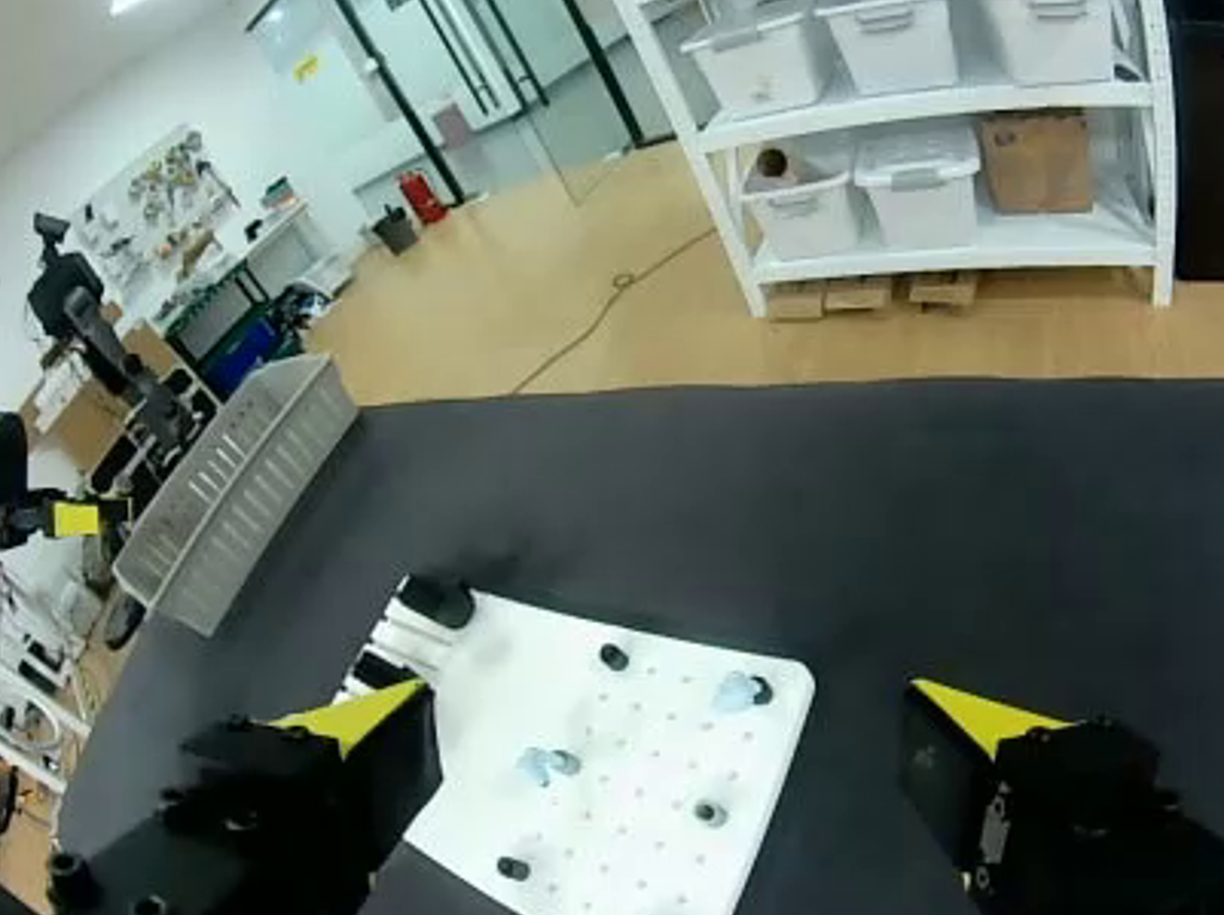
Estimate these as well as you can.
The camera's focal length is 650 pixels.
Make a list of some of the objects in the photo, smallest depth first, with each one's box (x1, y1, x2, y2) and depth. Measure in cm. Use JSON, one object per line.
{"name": "gray plastic basket", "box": [113, 354, 357, 637], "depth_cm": 48.0}
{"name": "white metal shelf", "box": [699, 58, 1154, 152], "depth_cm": 107.4}
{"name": "white metal shelf", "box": [754, 201, 1157, 284], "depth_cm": 126.4}
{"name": "cardboard box", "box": [980, 110, 1093, 214], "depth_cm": 128.4}
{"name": "white storage bin", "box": [855, 122, 980, 250], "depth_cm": 132.8}
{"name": "white storage bin", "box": [742, 168, 864, 259], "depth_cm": 152.2}

